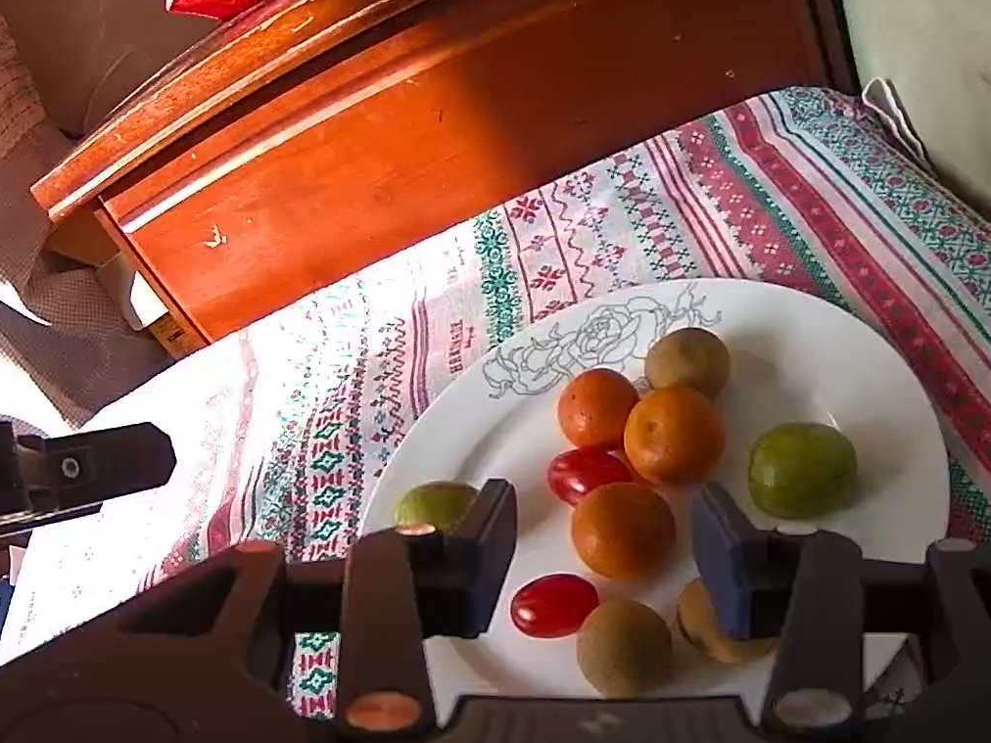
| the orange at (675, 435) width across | 0.032 meters |
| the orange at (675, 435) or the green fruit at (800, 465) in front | The green fruit |
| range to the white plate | 0.248 meters |
